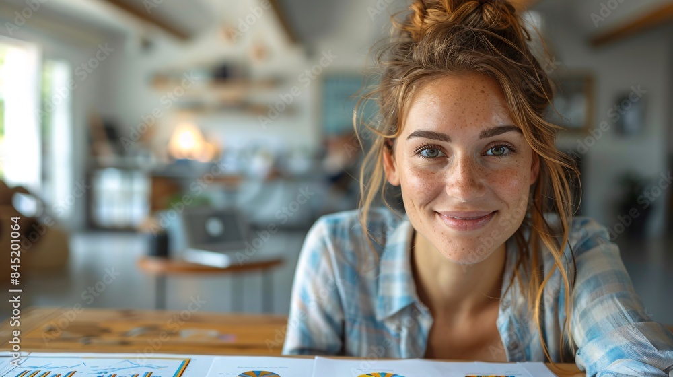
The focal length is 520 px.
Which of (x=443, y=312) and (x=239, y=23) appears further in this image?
(x=239, y=23)

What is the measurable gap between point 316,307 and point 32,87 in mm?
5970

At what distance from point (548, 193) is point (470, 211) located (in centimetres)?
24

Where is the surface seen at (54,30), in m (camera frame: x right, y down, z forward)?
(-3.35, -1.87, 6.15)

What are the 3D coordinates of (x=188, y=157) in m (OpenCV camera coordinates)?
(-1.87, -0.40, 6.54)

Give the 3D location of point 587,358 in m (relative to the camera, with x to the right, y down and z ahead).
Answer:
(0.44, 0.30, 0.90)

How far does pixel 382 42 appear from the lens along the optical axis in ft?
3.67

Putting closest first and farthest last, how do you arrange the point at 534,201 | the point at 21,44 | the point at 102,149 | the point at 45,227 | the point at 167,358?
1. the point at 167,358
2. the point at 534,201
3. the point at 45,227
4. the point at 21,44
5. the point at 102,149

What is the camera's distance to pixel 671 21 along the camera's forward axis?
610 cm

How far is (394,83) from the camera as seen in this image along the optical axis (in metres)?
1.02

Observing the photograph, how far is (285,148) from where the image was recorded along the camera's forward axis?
7535 mm

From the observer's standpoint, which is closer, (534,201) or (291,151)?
(534,201)

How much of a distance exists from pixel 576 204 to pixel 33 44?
6.47 meters

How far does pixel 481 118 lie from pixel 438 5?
0.26 m

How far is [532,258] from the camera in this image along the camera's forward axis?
1.11 meters

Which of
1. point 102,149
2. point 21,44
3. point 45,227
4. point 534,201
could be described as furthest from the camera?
point 102,149

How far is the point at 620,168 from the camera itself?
7.16 metres

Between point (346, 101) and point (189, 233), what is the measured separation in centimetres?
482

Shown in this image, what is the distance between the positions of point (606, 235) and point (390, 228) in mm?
472

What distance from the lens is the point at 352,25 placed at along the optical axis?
722cm

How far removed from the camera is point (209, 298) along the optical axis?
3783mm

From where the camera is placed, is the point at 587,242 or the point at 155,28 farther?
the point at 155,28

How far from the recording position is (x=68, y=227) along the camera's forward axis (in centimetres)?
630
